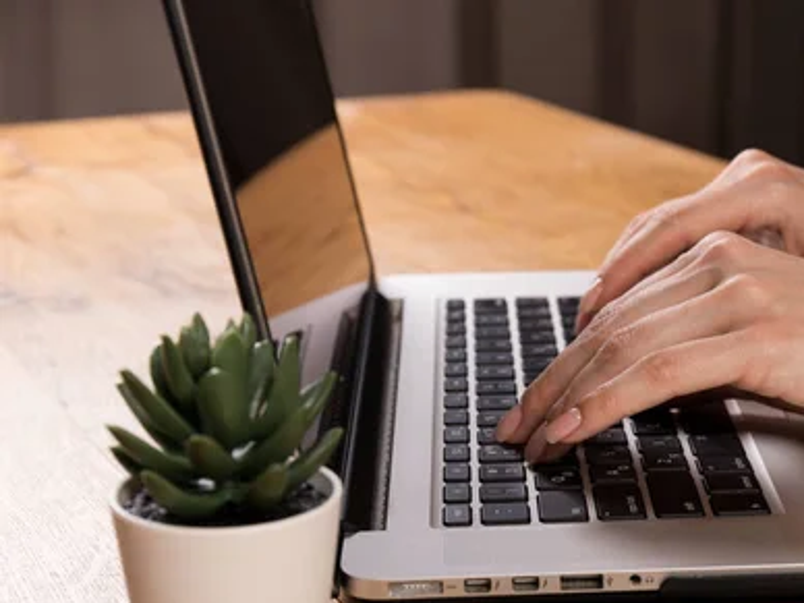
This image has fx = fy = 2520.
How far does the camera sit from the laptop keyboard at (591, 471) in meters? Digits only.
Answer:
0.840
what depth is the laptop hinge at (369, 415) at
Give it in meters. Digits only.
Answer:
0.900
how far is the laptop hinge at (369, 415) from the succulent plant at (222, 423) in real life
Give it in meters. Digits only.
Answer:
0.210
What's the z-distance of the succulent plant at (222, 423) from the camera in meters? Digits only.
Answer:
0.691
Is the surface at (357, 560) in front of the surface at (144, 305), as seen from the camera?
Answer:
Yes.
